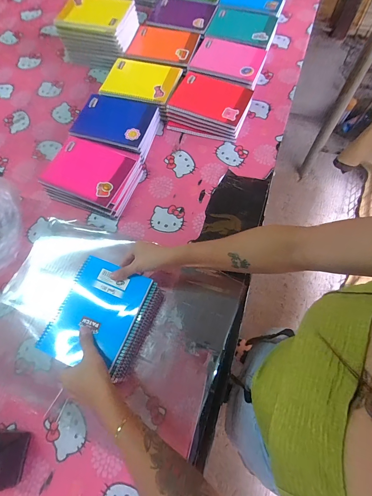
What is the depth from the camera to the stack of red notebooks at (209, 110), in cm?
75.4
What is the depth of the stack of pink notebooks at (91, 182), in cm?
67.8
